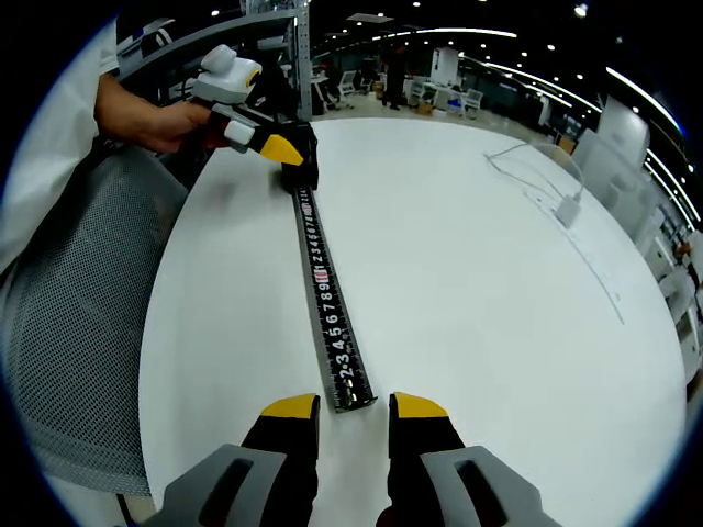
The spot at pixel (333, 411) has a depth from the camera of 130 millimeters.
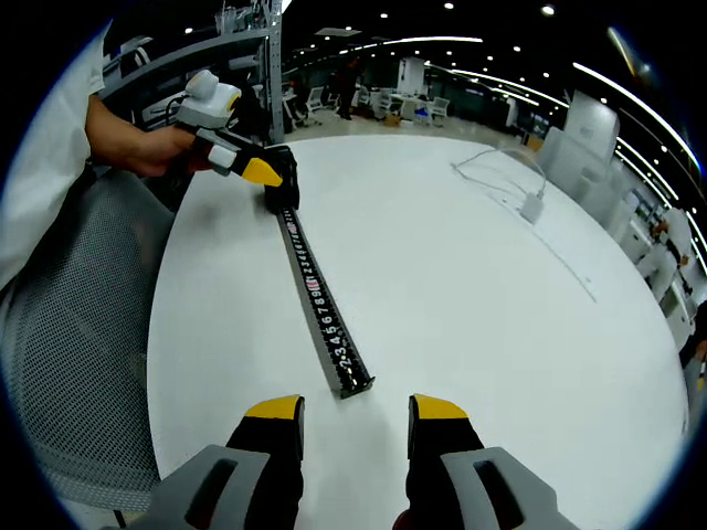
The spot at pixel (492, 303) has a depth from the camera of 217 millimeters.
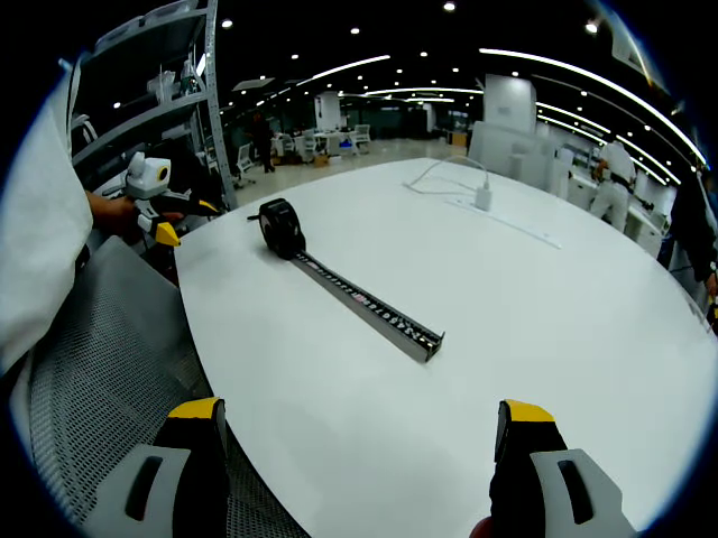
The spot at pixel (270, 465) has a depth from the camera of 131 millimeters.
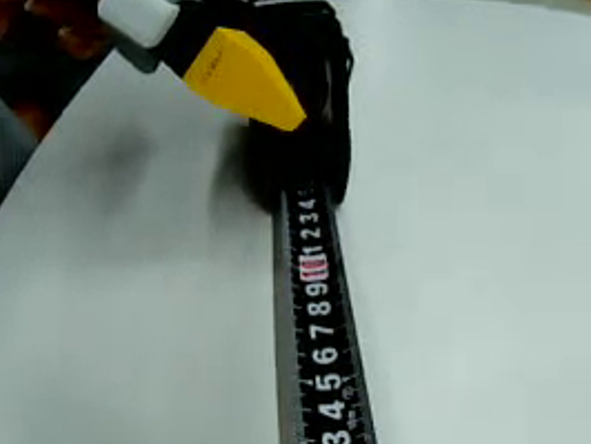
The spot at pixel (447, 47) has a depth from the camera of 347 millimeters.
